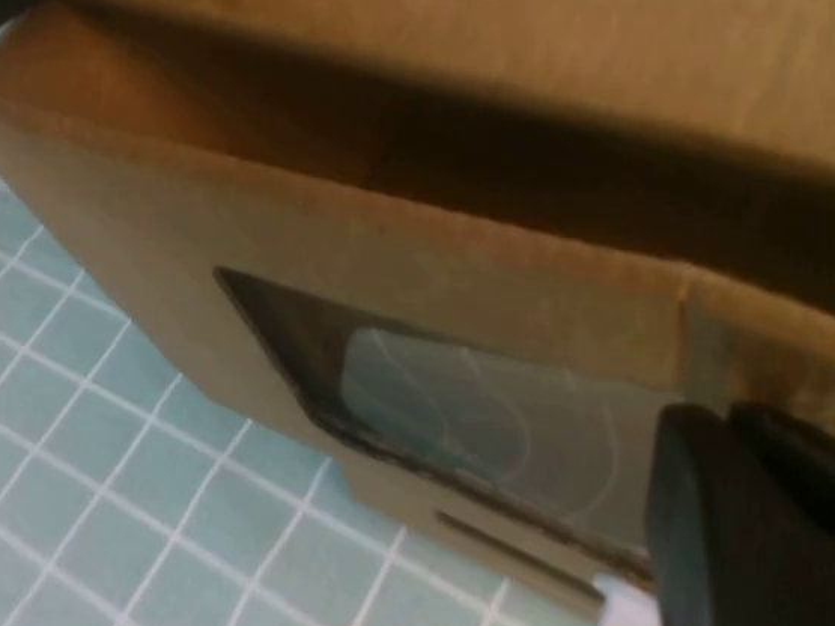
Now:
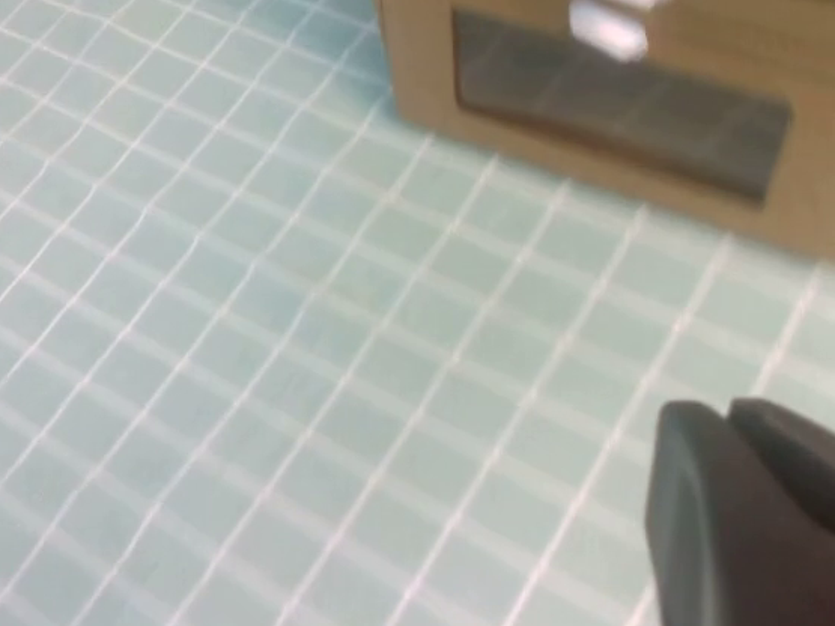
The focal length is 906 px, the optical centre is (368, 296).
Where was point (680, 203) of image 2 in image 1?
out of view
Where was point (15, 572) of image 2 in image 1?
out of view
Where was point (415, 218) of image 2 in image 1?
out of view
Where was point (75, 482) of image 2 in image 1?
out of view
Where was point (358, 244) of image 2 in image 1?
out of view
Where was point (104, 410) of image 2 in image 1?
out of view
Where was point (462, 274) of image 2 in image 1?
out of view
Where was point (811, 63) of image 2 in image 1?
out of view
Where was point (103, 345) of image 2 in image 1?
out of view
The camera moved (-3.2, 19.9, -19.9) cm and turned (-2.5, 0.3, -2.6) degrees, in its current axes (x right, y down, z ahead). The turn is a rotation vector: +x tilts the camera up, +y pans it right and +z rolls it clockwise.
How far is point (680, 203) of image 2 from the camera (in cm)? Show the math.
In image 1: out of view, so can't triangulate
Depth by eye ≈ 51.6 cm
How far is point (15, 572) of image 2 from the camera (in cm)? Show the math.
In image 1: out of view, so can't triangulate
Depth by eye ≈ 49.3 cm
